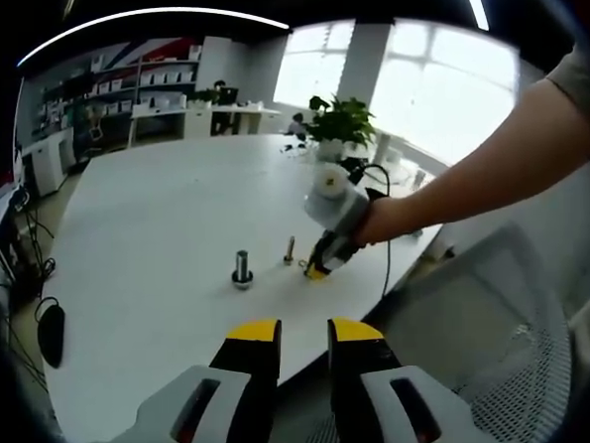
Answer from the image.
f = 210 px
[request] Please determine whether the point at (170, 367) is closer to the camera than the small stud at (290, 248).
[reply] Yes.
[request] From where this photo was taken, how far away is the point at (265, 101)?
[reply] Around 4.23 m.
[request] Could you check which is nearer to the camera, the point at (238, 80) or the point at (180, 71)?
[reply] The point at (180, 71).
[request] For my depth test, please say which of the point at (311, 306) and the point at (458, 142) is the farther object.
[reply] The point at (458, 142).
